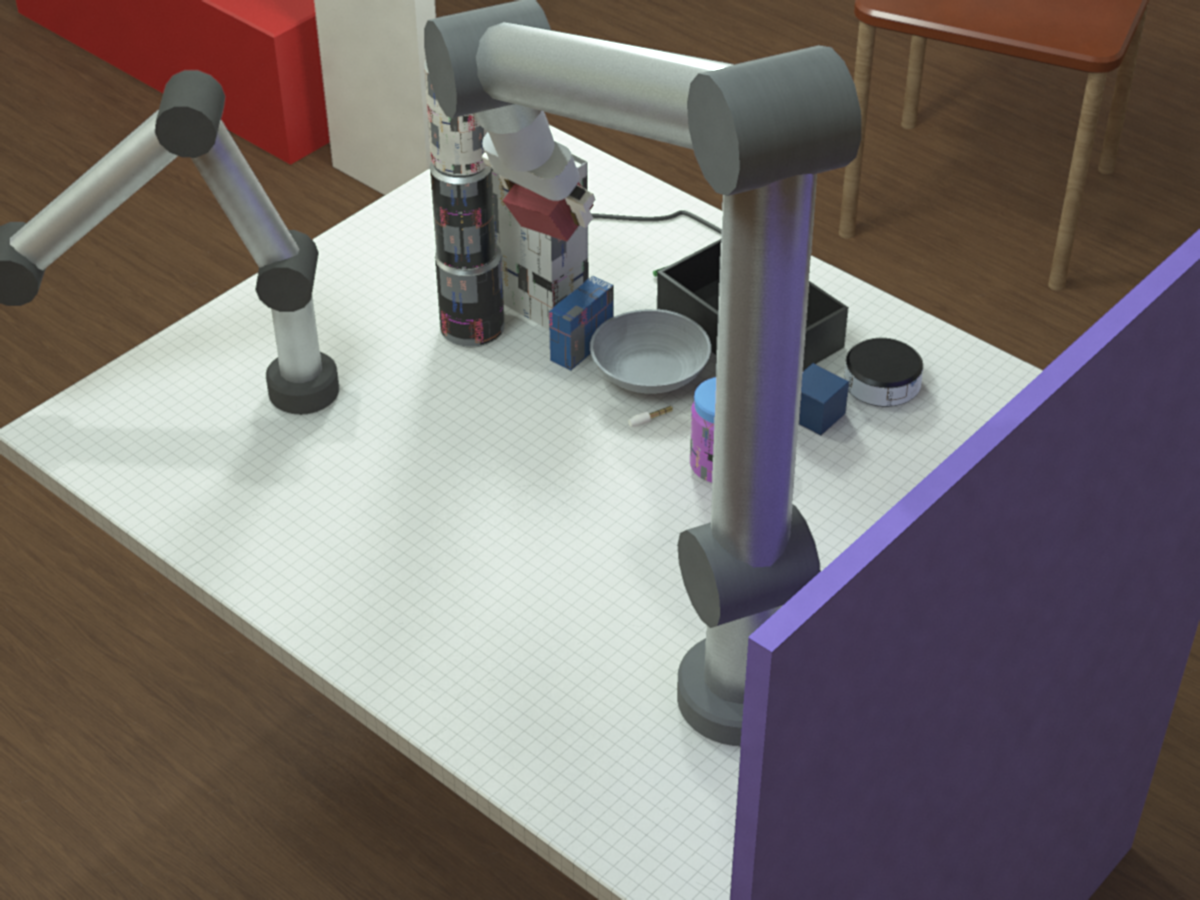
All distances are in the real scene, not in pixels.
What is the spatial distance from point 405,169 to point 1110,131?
4.208 ft

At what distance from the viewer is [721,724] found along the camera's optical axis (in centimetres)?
178.9

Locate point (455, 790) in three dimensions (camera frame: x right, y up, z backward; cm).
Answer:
(-13.2, -31.1, -180.4)

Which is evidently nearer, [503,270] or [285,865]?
[503,270]

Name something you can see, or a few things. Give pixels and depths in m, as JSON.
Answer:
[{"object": "plug", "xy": [648, 416], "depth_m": 2.130}, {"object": "box", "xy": [579, 321], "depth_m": 2.169}]

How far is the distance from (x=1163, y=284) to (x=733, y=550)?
16.41 inches

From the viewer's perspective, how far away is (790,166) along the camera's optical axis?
1.404 m

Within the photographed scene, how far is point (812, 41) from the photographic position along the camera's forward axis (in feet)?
13.138

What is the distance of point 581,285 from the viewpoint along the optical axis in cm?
219.8

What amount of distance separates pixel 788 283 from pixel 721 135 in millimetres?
143

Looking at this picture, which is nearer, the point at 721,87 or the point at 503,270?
the point at 721,87

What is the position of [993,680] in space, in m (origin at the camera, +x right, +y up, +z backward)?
(0.348, -0.204, -1.745)

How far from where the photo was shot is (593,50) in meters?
1.594

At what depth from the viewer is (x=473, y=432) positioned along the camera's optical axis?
2127 millimetres

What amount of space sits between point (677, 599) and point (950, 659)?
38.4cm

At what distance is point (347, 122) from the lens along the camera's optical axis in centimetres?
356.7

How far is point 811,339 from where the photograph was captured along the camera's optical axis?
7.138ft

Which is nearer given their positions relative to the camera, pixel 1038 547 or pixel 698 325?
pixel 1038 547
